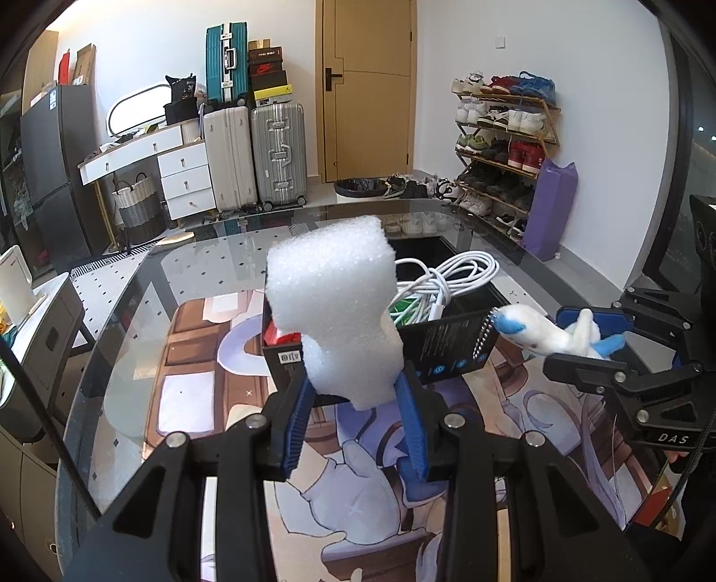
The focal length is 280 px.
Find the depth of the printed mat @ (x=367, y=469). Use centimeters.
16.0
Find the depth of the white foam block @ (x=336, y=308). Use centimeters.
7.7
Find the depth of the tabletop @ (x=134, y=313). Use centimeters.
28.4
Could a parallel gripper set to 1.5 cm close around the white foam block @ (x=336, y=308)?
nope
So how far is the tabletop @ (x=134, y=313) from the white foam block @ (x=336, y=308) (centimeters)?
36.3
